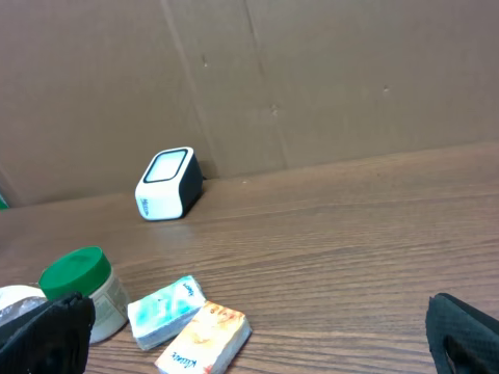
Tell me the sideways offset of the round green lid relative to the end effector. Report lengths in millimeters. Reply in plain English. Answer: Estimate: 192 millimeters left.
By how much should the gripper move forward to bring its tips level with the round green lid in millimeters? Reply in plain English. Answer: Roughly 198 millimeters.
